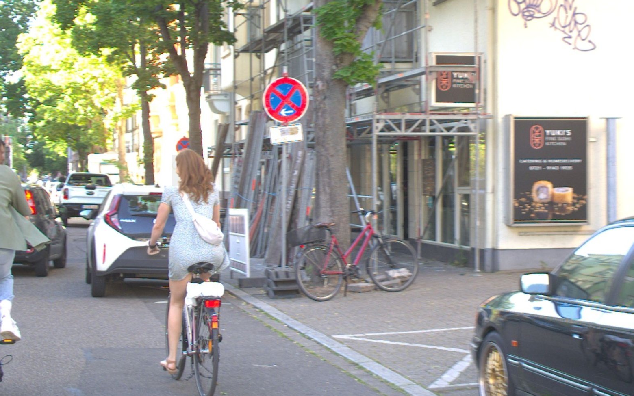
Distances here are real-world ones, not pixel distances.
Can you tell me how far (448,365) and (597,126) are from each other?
941 centimetres

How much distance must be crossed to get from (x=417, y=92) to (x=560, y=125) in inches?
218

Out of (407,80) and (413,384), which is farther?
(407,80)

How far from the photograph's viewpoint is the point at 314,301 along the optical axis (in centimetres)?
1772

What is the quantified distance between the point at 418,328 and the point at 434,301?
2.53m

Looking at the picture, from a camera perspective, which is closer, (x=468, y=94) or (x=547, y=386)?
(x=547, y=386)

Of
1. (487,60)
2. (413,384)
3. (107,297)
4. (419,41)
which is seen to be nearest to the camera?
(413,384)

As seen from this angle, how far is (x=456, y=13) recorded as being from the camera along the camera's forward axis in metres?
23.0

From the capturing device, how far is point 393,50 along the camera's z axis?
22.6m

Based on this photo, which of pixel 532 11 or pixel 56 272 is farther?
pixel 56 272

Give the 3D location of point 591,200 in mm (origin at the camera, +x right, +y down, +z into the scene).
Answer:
(3988, 33, 20269)

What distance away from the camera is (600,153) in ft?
66.9

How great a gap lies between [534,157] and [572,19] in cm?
214

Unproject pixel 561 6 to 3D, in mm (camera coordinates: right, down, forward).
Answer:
(3577, -2781, 20415)

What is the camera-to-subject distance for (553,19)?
67.0 feet

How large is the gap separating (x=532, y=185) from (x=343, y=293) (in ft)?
13.2

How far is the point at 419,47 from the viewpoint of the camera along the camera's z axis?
24429 millimetres

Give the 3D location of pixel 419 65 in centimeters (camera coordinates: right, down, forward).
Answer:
(180, -231, 2447)

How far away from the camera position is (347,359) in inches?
489

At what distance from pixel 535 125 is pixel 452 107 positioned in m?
1.24

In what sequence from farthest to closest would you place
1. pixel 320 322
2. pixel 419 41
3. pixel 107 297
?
pixel 419 41
pixel 107 297
pixel 320 322

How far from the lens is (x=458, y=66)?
804 inches

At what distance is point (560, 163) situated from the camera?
20.1 m
